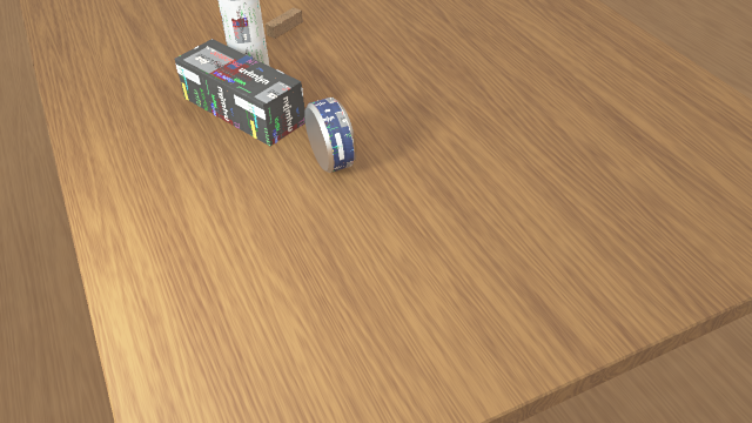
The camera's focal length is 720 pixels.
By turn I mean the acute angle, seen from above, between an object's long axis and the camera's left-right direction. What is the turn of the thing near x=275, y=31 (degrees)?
~52°
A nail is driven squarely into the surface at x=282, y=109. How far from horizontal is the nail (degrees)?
~0°
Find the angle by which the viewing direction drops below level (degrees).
~43°
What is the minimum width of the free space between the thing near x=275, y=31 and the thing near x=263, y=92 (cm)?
~13cm
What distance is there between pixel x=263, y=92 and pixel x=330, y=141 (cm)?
~13cm
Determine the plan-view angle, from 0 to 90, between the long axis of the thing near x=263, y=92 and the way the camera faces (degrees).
~47°
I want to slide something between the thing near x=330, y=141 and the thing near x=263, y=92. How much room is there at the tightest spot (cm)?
~4cm
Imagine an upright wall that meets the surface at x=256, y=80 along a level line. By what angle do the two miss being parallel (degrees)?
~90°
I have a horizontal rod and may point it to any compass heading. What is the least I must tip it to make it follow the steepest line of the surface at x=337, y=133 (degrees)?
~52°
